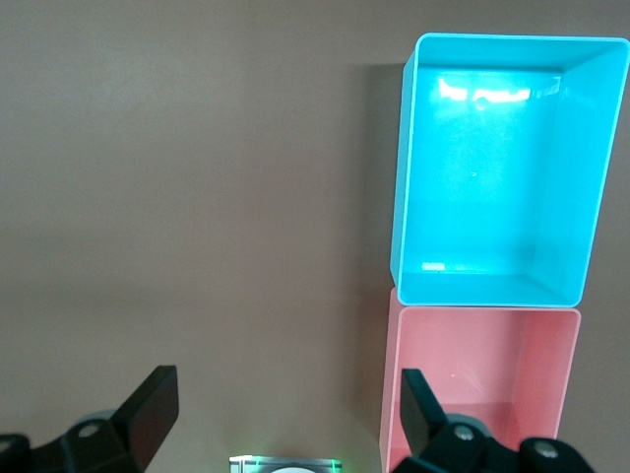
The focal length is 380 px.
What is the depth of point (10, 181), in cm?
54.4
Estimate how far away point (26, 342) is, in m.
0.61
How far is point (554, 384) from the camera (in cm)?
53.0
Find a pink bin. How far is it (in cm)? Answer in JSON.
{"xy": [495, 365], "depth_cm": 61.7}
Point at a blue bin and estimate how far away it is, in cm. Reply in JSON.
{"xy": [508, 117], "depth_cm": 52.8}
